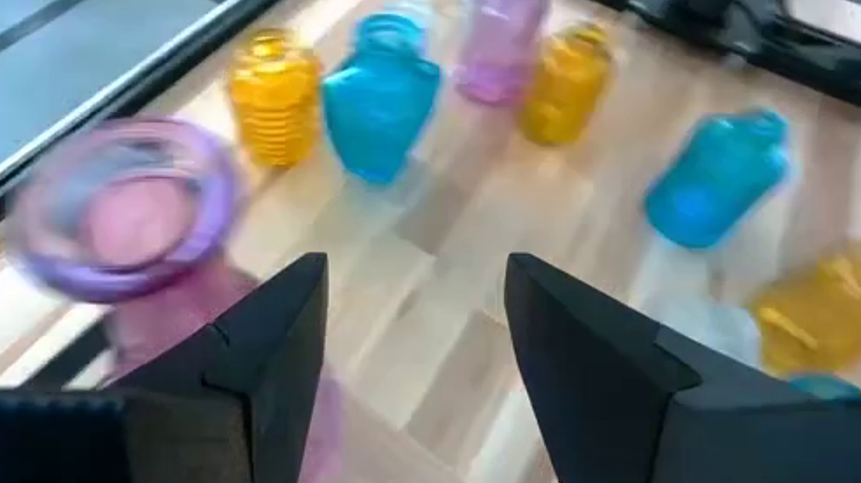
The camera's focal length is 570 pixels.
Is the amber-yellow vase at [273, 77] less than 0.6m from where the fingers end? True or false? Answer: True.
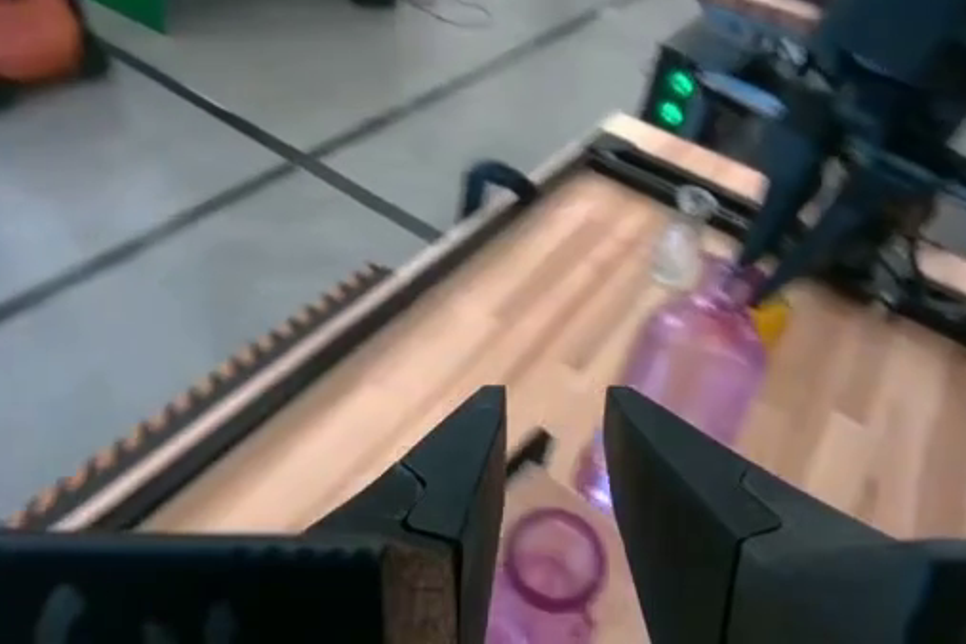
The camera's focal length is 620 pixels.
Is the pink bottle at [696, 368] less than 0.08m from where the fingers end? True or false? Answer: False.
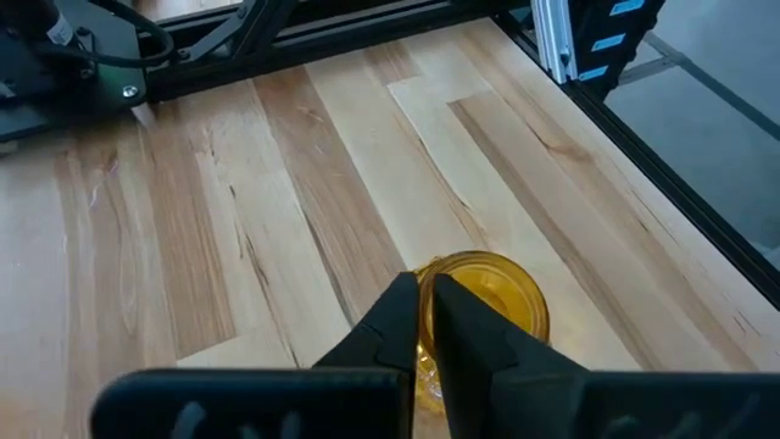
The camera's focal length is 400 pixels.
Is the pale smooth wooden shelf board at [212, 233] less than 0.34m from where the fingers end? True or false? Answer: True.
